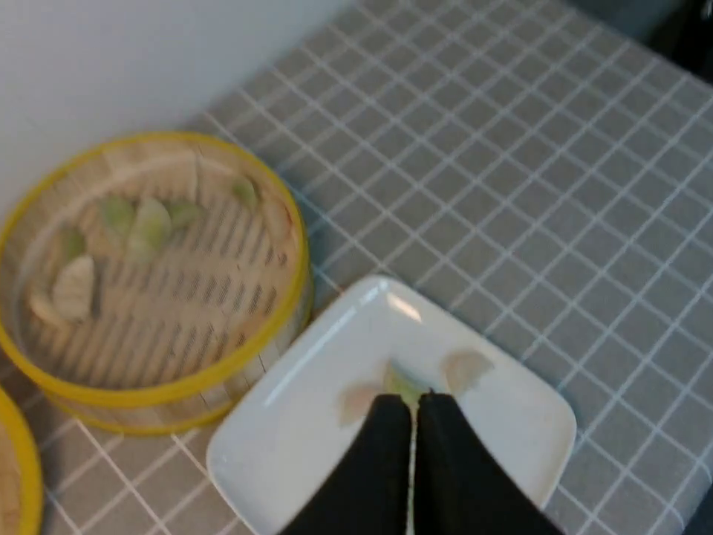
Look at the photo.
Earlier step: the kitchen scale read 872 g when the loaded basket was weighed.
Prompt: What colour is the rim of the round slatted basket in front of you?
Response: The rim of the round basket is yellow.

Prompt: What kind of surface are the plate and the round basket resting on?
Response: A grey surface with a tiled grid pattern

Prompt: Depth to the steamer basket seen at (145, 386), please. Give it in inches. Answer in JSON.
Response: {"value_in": 21.8}

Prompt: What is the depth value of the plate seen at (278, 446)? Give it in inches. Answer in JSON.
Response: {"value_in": 21.6}

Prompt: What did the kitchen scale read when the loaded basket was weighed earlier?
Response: The kitchen scale read 872 g.

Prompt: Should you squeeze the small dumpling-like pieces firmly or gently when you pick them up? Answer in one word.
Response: Gently

